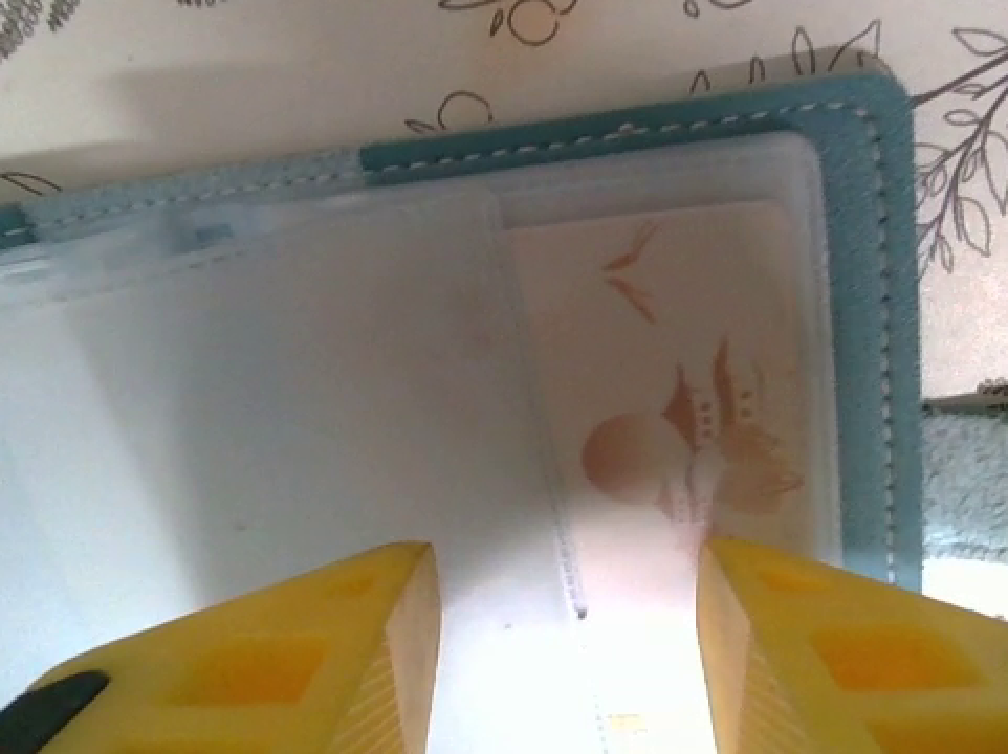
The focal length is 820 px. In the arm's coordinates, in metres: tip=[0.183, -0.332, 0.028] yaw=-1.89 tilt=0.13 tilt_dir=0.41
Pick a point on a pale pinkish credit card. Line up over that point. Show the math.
Pale pinkish credit card: pixel (682, 382)
Going straight down, the gripper lands at: (572, 532)
Error right in the image ≈ 0.012 m
Error up in the image ≈ 0.021 m
Image right, in the arm's axes = (cos(yaw), sin(yaw)) = (cos(-1.89), sin(-1.89)) = (-0.314, -0.949)
Image up, in the arm's axes = (-sin(yaw), cos(yaw)) = (0.949, -0.314)
Move = error right × image right + error up × image up = 0.012 × (-0.314, -0.949) + 0.021 × (0.949, -0.314) = (0.016, -0.018) m
Goal = tip + move = (0.183, -0.332) + (0.016, -0.018) = (0.199, -0.350) m
Length of the move = √(0.016² + (-0.018)²) = 0.024 m
Lined up to begin with (within 0.02 m)? 0.024 ≥ 0.02, so no
